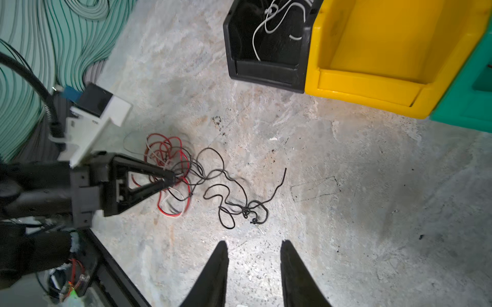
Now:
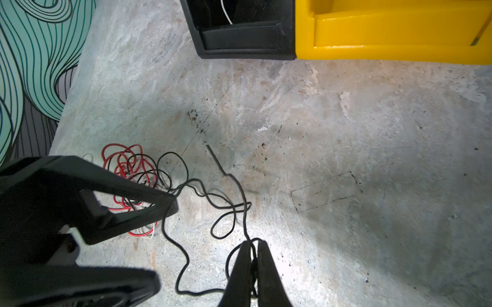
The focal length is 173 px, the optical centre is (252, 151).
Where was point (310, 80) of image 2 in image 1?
[312, 108]
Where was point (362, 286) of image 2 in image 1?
[334, 254]
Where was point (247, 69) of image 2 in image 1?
[265, 92]
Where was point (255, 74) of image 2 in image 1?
[271, 97]
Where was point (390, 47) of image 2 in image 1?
[365, 98]
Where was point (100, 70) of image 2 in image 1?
[131, 68]
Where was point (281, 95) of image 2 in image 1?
[290, 116]
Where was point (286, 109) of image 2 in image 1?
[293, 126]
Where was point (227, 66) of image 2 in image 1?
[249, 87]
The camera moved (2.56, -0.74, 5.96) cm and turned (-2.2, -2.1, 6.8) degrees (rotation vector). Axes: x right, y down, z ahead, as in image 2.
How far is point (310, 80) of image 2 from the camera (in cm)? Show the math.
In image 1: (312, 108)
Lens distortion: small
With the camera's turn undone = (312, 108) rotated by (2.2, 2.1, -6.8) degrees = (314, 93)
Disparity in y = 93 - 80 = 13 px
Pixels from centre = 93 - 151 = -58 px
Depth = (focal length · move down - pixels from centre · move ahead) / disparity = (173 · (-0.74) - (-58) · 5.96) / 13 = (-128.02 - (-345.68)) / 13 = 217.66 / 13 = 16.7 cm
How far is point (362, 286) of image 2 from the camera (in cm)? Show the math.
In image 1: (334, 254)
Lens distortion: small, but non-square pixels can throw off triangulation
Estimated depth ≈ 12.8 cm
